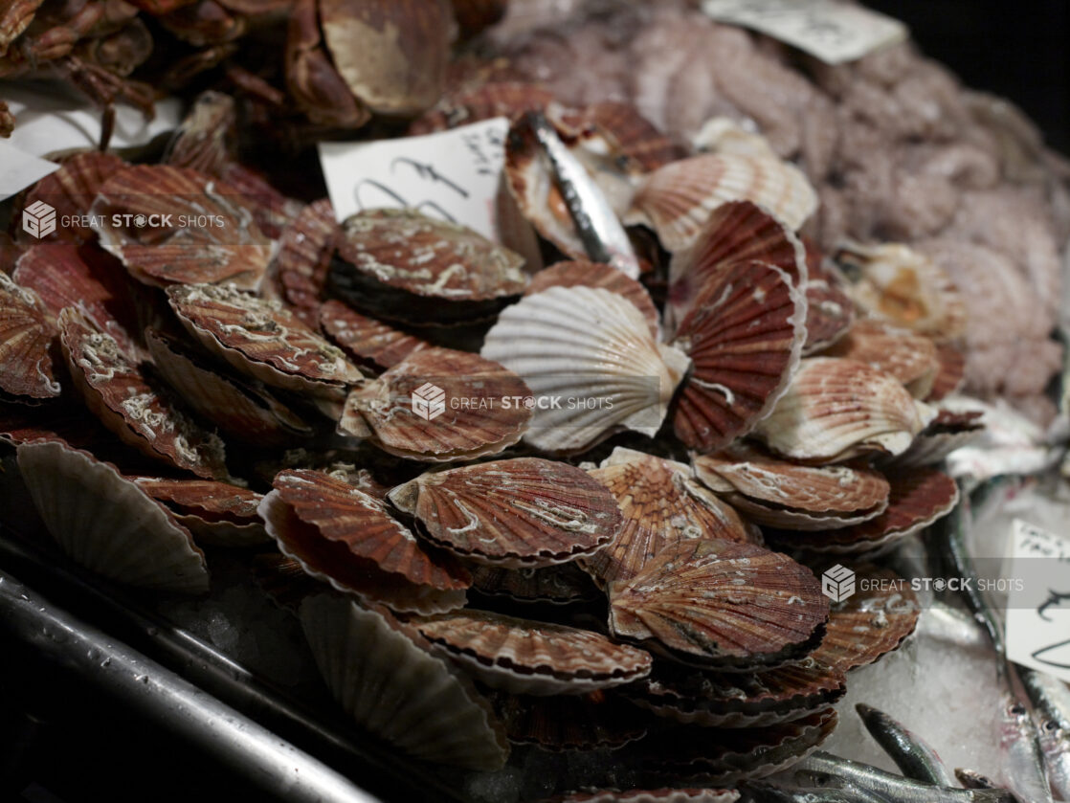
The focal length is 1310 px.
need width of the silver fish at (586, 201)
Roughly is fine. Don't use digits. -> two centimetres
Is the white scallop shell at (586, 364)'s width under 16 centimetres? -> yes
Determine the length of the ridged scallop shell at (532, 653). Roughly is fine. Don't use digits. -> ten centimetres
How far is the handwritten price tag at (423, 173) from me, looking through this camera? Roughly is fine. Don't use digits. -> eighty-two centimetres
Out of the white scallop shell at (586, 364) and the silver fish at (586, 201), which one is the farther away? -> the silver fish
